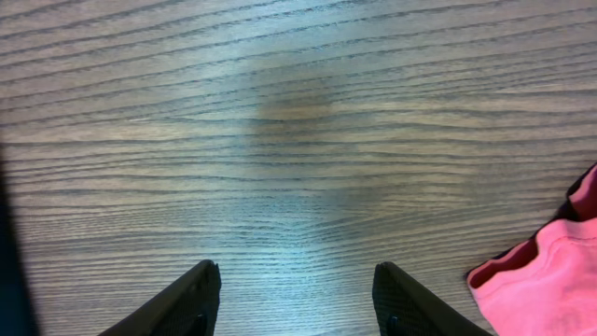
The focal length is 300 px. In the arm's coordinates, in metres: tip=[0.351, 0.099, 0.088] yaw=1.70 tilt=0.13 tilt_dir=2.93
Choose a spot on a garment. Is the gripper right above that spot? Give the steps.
Garment: at (534, 285)
Going straight down, the gripper lands at: (289, 177)
Error right in the image ≈ 0.162 m
Error up in the image ≈ -0.072 m
Image right, in the arm's axes = (cos(yaw), sin(yaw)) = (cos(1.70), sin(1.70)) = (-0.129, 0.992)
Image up, in the arm's axes = (-sin(yaw), cos(yaw)) = (-0.992, -0.129)
Move = error right × image right + error up × image up = 0.162 × (-0.129, 0.992) + (-0.072) × (-0.992, -0.129) = (0.051, 0.170) m
Goal = tip + move = (0.351, 0.099) + (0.051, 0.170) = (0.402, 0.269) m
Length of the move = √(0.051² + 0.170²) = 0.177 m
Lined up (within 0.02 m)? 0.177 ≥ 0.02, so no
